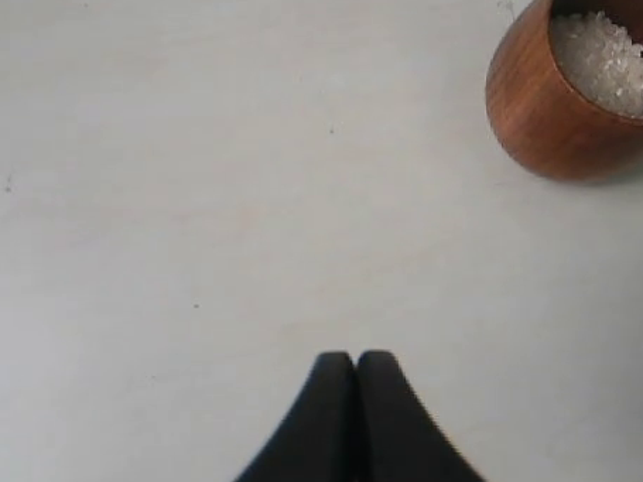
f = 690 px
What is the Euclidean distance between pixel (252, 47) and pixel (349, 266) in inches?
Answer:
4.2
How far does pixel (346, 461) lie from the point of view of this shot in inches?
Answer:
3.5
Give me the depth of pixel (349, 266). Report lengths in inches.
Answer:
11.5
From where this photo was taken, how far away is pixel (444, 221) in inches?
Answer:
11.7
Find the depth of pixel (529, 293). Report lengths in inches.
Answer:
11.6
